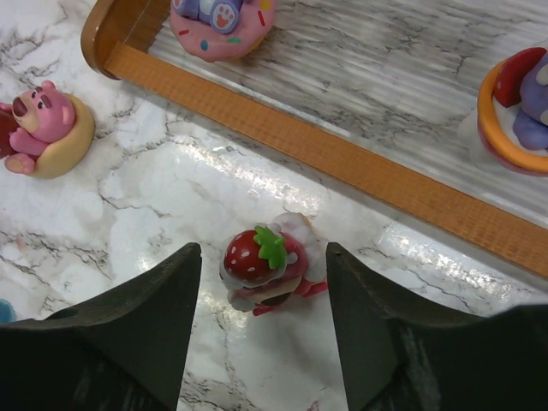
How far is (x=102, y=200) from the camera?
0.222m

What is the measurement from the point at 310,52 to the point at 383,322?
18.4cm

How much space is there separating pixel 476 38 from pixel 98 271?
0.268 meters

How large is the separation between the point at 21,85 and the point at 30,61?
20 millimetres

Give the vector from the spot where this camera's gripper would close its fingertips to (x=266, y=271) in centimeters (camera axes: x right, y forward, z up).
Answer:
(0.2, -2.4, -0.4)

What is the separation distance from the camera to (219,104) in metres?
0.189

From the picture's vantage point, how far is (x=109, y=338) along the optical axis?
0.067 m

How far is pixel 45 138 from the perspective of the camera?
0.206 metres

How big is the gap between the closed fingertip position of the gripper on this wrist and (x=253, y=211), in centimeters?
5.5

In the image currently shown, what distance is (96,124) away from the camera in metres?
0.232

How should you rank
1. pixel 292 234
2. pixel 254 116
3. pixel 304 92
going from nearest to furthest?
1. pixel 292 234
2. pixel 254 116
3. pixel 304 92

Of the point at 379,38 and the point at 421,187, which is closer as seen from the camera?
the point at 421,187

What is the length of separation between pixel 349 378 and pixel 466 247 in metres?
0.111

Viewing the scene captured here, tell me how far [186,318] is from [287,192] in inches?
3.87

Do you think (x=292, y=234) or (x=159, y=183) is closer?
(x=292, y=234)

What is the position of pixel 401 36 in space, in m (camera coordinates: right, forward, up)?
(0.074, 0.198, 0.102)

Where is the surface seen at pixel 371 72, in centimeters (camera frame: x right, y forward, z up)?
(5.6, 19.9, 8.0)

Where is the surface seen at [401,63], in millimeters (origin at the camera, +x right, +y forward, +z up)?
(73, 196, 84)

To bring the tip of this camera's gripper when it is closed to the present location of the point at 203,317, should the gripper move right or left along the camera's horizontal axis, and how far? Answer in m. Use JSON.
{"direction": "left", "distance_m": 0.037}

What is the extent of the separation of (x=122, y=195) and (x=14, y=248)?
0.089 metres

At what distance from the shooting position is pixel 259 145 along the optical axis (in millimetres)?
205

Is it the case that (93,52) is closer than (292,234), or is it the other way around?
(292,234)

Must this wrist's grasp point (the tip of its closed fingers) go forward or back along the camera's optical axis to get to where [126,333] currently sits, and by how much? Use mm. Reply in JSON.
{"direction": "back", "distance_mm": 74}

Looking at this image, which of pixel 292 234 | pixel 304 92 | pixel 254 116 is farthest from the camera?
pixel 304 92

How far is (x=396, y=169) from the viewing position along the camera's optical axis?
6.43 inches

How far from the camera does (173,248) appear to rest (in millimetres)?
207

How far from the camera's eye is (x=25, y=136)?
200mm
